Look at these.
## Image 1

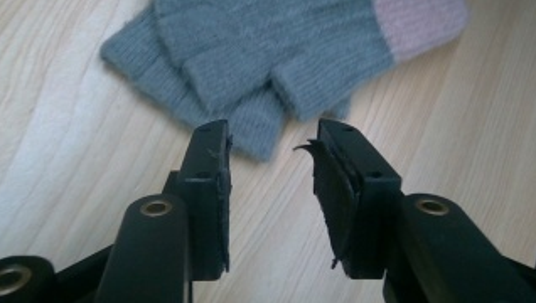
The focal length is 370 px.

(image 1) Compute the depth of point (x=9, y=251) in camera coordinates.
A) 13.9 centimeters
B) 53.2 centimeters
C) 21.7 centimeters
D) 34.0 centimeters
A) 13.9 centimeters
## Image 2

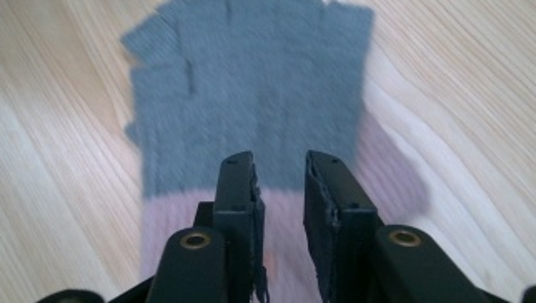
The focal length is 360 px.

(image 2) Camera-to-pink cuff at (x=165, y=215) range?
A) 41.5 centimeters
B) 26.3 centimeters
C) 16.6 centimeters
C) 16.6 centimeters
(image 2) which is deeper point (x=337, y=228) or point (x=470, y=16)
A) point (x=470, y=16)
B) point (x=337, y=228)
A) point (x=470, y=16)
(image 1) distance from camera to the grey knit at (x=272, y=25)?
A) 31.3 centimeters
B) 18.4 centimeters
B) 18.4 centimeters
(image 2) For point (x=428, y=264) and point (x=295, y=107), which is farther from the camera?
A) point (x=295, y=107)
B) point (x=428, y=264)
A) point (x=295, y=107)
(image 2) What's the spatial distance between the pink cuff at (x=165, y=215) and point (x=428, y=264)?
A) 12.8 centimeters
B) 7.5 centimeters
A) 12.8 centimeters
